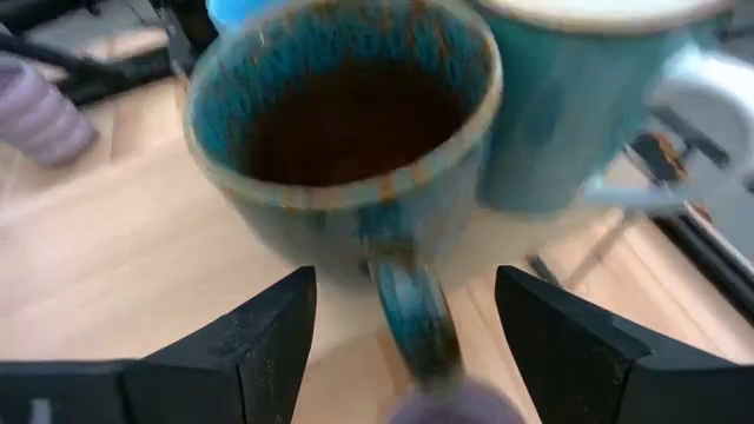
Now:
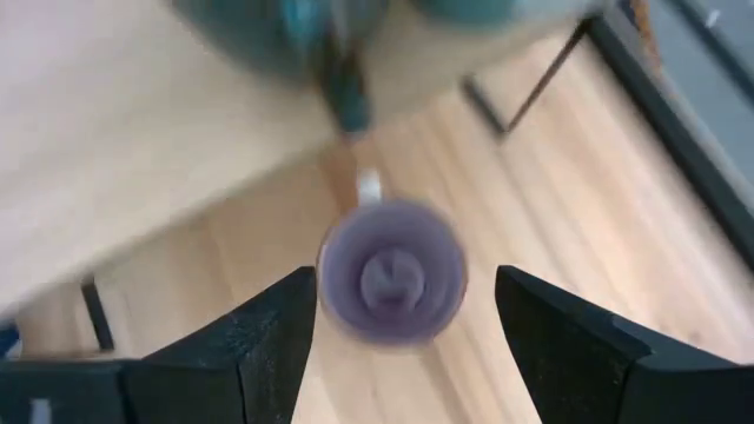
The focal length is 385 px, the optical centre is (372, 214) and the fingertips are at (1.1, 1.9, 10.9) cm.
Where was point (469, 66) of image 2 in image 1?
[532, 244]
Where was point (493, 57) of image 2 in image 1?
[552, 235]
